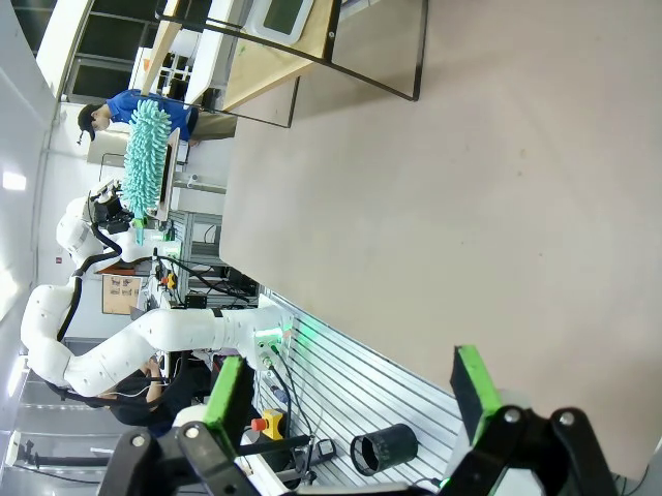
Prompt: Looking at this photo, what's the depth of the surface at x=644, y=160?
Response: Roughly 9.5 inches

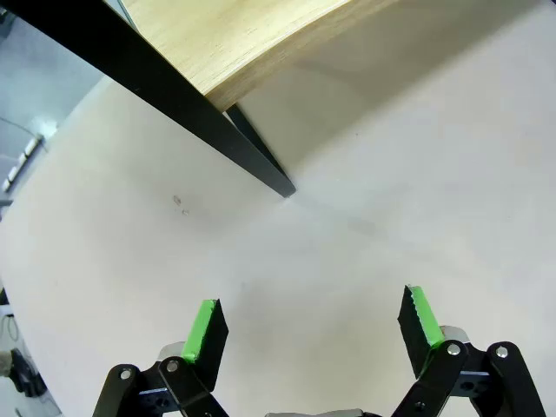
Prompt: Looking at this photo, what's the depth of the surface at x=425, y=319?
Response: Roughly 4.1 inches

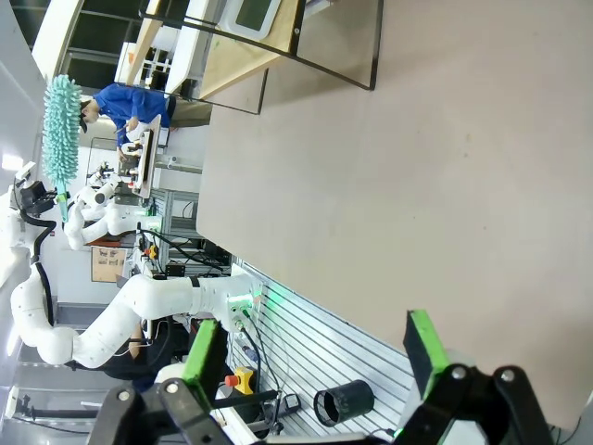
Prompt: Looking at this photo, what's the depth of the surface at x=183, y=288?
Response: Roughly 37.6 inches

